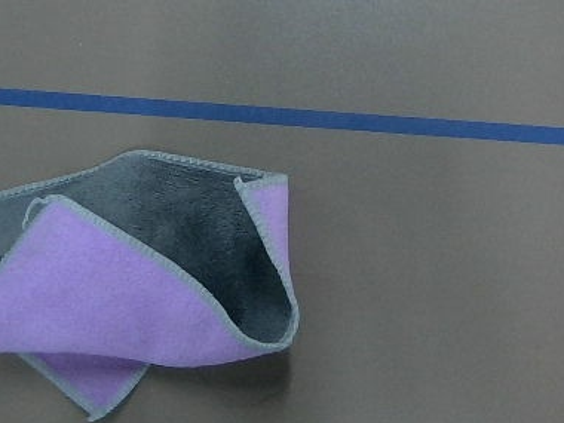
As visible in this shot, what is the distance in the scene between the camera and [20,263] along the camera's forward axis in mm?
349

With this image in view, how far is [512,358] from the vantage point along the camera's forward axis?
1.235ft

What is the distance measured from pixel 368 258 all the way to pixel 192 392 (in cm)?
12.1

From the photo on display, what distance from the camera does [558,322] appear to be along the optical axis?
0.377 metres

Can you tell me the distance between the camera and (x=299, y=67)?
0.399 m

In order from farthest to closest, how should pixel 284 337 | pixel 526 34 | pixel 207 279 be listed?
pixel 526 34 → pixel 207 279 → pixel 284 337

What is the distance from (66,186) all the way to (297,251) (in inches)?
5.37

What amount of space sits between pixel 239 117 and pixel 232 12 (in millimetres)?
65

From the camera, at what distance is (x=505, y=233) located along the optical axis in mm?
384

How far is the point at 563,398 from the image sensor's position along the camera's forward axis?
37.3 cm

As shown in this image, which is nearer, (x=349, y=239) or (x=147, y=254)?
(x=147, y=254)

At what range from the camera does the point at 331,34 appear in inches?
15.76

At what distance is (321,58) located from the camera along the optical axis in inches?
15.71

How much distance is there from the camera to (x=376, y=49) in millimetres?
398

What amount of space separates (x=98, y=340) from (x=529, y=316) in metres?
0.230

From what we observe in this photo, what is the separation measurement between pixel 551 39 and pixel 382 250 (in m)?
0.159

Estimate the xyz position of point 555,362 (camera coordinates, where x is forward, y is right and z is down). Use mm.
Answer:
(375, 147, 81)

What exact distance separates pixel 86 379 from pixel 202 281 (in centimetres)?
8.5

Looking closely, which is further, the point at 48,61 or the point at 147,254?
the point at 48,61

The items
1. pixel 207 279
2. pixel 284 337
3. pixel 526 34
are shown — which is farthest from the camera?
pixel 526 34

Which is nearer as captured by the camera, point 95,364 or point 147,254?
point 147,254

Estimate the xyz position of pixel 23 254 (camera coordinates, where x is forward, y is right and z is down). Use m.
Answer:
(0.351, -0.131, 0.022)

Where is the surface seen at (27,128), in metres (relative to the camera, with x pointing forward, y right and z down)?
(0.402, -0.150, -0.049)
